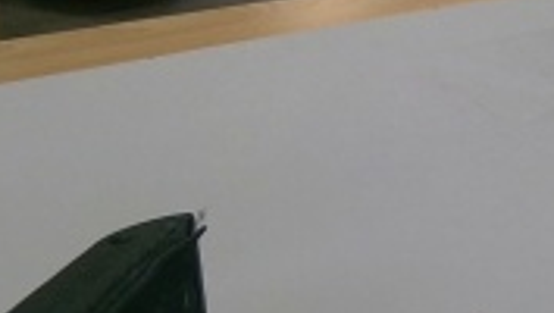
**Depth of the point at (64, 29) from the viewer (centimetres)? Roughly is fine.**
180 cm

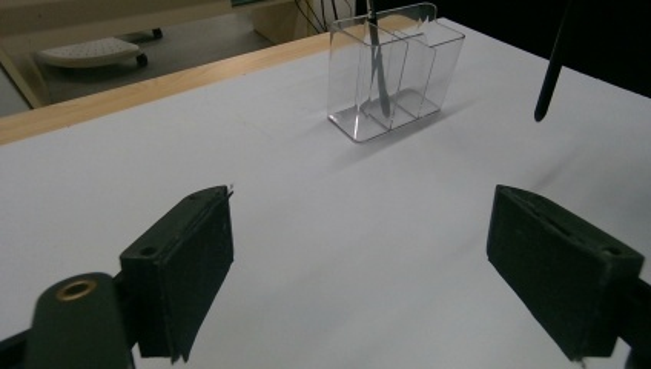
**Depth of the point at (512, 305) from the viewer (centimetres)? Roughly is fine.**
22 cm

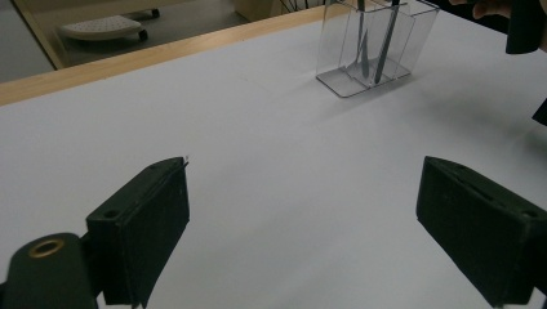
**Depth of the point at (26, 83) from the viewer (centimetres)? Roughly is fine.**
37 cm

